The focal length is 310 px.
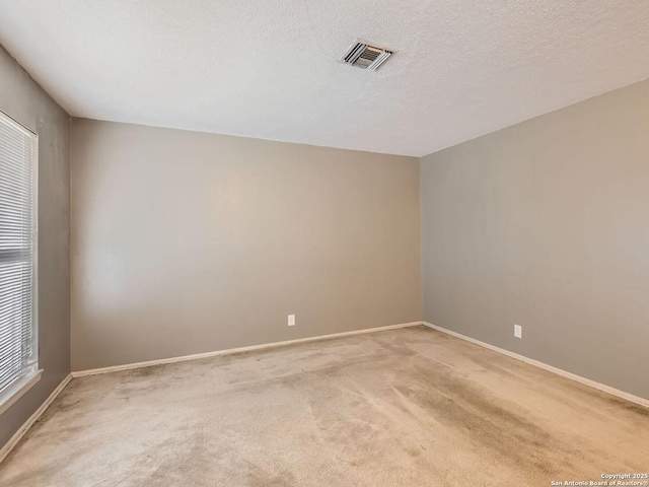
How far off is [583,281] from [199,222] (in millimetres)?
3632

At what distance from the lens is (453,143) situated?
375 centimetres

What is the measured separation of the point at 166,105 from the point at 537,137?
3.39 meters

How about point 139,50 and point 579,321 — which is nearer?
point 139,50

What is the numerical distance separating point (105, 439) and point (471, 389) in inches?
102

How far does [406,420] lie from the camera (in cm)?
206

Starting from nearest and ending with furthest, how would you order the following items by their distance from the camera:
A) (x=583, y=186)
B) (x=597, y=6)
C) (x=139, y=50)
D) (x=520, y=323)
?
(x=597, y=6) → (x=139, y=50) → (x=583, y=186) → (x=520, y=323)

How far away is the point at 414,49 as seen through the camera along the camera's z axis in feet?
6.00

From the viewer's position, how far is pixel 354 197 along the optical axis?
4.00m

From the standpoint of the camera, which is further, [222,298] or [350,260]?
[350,260]

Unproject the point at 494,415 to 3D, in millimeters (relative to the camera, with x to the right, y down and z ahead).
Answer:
(1162, 1176, 2098)

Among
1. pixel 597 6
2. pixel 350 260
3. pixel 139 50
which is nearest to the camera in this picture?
pixel 597 6

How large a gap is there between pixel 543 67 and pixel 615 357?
225cm

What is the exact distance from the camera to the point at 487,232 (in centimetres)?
344

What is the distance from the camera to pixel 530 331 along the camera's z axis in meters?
3.01

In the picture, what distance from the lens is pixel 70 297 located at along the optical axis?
9.14ft

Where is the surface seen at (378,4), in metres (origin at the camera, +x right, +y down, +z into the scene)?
(0.26, -1.16, 1.49)

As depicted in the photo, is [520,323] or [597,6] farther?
[520,323]

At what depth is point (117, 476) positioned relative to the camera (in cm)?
159

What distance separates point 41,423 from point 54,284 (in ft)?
3.30

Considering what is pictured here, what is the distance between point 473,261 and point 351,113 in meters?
2.22

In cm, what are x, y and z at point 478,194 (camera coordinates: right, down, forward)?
(177, -57, 354)

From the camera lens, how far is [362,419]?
2.07 metres
